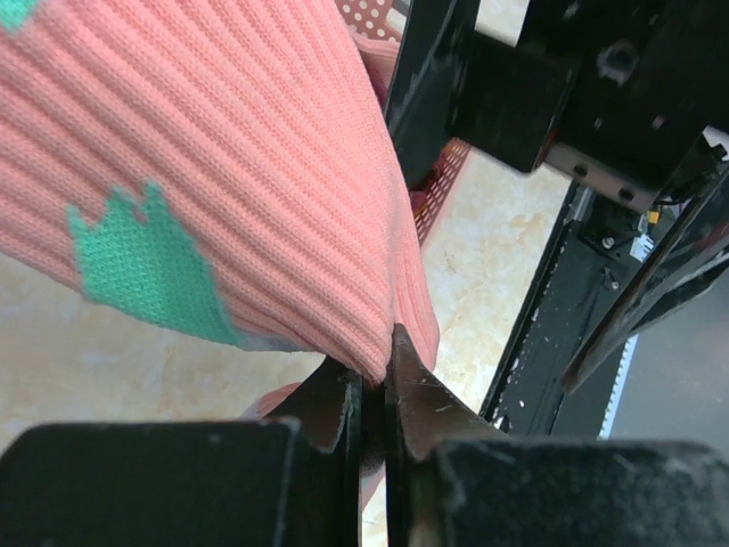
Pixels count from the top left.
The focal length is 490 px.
Next: the spot at (664, 59) or the spot at (127, 285), which is closer to the camera?
the spot at (127, 285)
Next: the spot at (457, 405) or the spot at (494, 254), which is closer to the camera?
the spot at (457, 405)
Next: the spot at (31, 324) or the ribbed pink sock @ (227, 171), which is closer to the camera?
the ribbed pink sock @ (227, 171)
Next: the spot at (592, 128) or the spot at (206, 315), which is closer to the camera?
the spot at (206, 315)
How far apart, point to point, are the spot at (206, 315) and the ribbed pink sock @ (227, 171), in cm? Roughly is fine.
3 cm
What's the as-the-crow-flies distance from the spot at (31, 324) to the spot at (494, 254), in cm? Roughly is fine.
43 cm
Distance of the spot at (457, 405) relative to the spot at (664, 59), in cm? Roughly is fine.
14 cm
